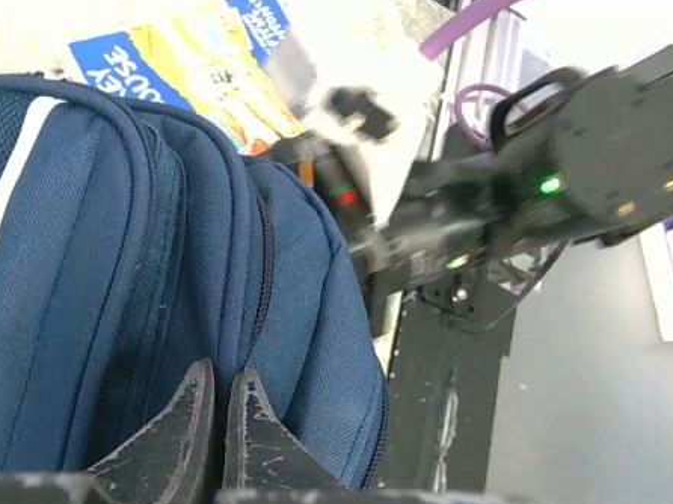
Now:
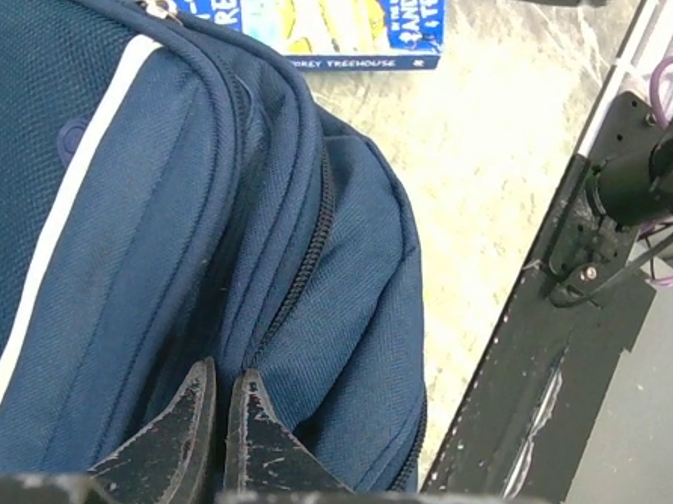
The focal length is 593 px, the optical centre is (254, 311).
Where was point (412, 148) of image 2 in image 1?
hidden
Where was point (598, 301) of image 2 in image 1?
[472, 317]
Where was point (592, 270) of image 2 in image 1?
[462, 292]
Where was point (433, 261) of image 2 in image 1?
hidden
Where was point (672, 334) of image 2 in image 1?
[539, 331]
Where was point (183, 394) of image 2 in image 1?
on the gripper
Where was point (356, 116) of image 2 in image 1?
hidden
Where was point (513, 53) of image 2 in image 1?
hidden
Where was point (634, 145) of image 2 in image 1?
[473, 169]
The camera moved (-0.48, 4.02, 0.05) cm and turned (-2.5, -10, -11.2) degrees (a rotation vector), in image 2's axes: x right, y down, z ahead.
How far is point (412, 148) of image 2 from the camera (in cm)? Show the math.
Same point in image 1: hidden, so can't triangulate
Depth: about 48.4 cm
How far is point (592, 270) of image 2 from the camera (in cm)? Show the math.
Same point in image 1: (462, 292)
Lens distortion: small
Corrected for the turn = (462, 292) rotated by (2.5, 10, 11.2) degrees = (589, 318)
Disparity in y = 318 - 270 = 48 px
Pixels from centre = 318 - 311 = 7 px
Depth = (focal length * move down - pixels from centre * move ahead) / disparity = (593 * 4.02 - 7 * 0.05) / 48 = (2383.86 - 0.35) / 48 = 2383.51 / 48 = 49.7 cm
